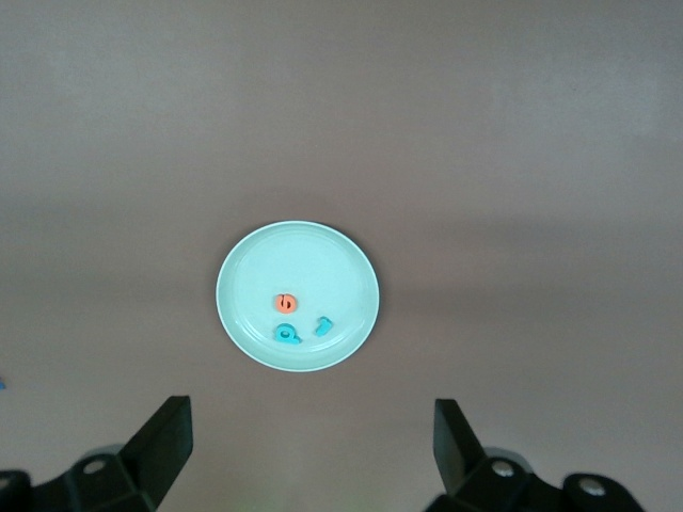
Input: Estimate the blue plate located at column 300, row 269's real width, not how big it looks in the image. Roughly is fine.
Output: 20 centimetres
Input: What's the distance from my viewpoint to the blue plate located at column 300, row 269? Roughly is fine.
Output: 52 centimetres
